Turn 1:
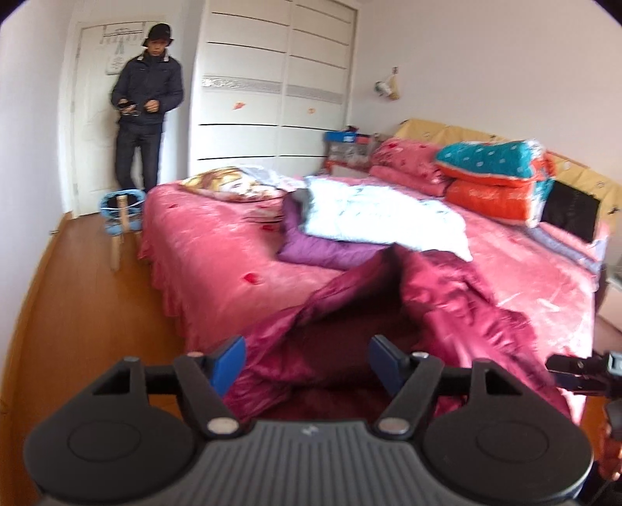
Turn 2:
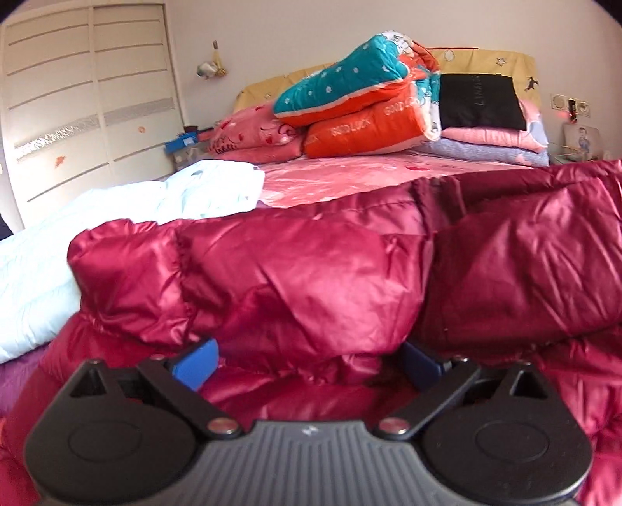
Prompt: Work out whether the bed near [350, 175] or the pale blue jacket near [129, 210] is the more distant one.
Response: The bed

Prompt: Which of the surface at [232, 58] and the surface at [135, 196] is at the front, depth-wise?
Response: The surface at [135, 196]

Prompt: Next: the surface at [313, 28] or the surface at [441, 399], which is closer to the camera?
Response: The surface at [441, 399]

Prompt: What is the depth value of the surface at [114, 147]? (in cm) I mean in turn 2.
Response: 165.3 cm

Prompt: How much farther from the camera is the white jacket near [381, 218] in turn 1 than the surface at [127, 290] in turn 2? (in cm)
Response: 47.9 cm

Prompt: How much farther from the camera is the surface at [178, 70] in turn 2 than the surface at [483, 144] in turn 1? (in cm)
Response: 58.7 cm

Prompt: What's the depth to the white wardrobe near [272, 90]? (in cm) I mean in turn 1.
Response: 212.4 cm

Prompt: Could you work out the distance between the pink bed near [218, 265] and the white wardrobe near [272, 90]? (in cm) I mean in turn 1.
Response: 220.8 cm

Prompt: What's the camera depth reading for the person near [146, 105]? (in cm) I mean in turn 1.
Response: 148.9 cm

